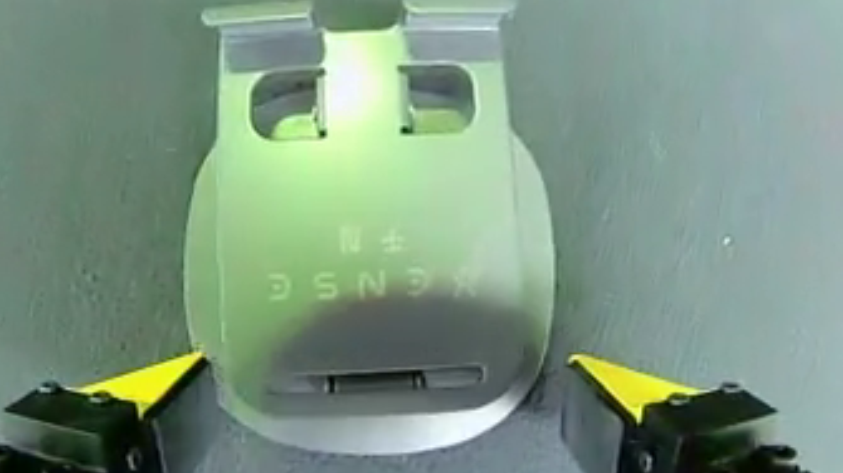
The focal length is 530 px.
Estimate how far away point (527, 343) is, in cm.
11.4
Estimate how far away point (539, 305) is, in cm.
11.6
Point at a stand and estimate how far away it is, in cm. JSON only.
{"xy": [368, 225], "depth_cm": 9.9}
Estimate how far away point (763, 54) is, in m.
0.128
